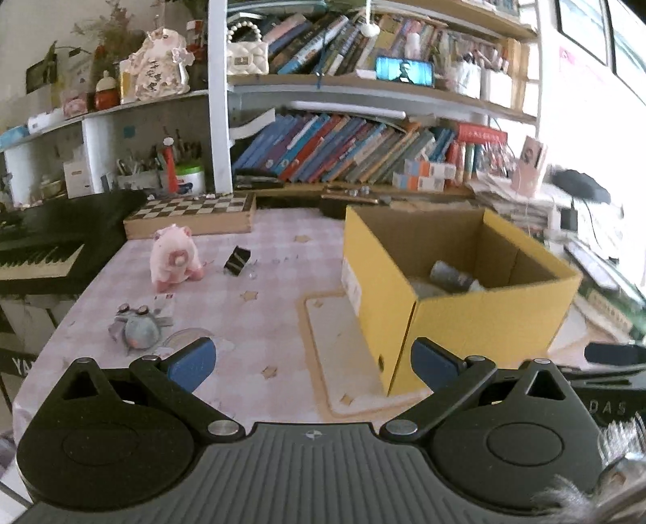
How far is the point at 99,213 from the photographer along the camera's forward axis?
57.7 cm

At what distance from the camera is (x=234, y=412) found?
0.25 metres

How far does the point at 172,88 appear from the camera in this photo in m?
0.55

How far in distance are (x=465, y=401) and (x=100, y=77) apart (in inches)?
43.01

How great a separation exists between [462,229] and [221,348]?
0.38m

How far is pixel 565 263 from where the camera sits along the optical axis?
0.913 feet

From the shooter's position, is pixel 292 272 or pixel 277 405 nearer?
pixel 277 405

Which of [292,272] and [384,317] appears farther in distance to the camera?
[292,272]

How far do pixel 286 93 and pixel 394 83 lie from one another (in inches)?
12.53

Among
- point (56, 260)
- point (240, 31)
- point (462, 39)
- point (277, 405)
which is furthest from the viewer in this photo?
point (462, 39)

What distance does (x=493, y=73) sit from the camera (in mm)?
618

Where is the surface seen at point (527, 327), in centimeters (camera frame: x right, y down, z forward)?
(21.8, 6.8, 26.3)

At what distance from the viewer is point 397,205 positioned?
0.76m

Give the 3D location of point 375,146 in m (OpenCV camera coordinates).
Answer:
(0.145, -0.318, 0.784)

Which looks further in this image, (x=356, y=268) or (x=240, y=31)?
(x=240, y=31)

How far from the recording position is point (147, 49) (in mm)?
481

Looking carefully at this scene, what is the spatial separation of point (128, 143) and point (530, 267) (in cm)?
113.7

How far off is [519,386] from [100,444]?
0.11 meters

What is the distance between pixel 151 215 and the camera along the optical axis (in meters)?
0.56

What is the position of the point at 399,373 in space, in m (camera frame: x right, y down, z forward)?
(0.069, 0.100, 0.253)

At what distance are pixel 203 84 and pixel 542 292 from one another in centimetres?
80.3

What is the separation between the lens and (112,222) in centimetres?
54.3

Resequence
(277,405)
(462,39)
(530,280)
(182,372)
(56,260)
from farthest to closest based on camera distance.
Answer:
1. (462,39)
2. (56,260)
3. (530,280)
4. (277,405)
5. (182,372)
